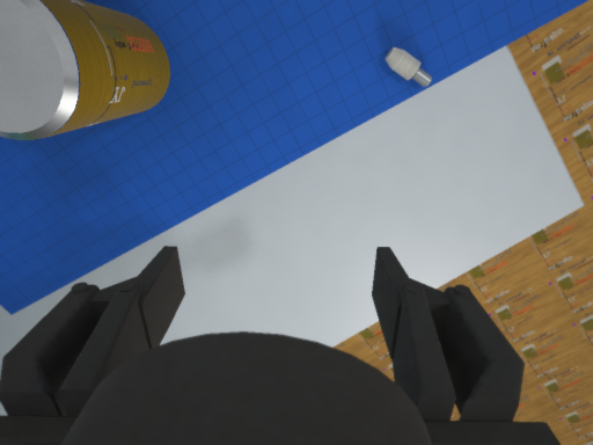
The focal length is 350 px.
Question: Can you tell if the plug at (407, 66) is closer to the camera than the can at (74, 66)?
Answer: Nope

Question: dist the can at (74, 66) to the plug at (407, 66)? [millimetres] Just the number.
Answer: 199

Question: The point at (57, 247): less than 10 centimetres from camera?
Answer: Nope

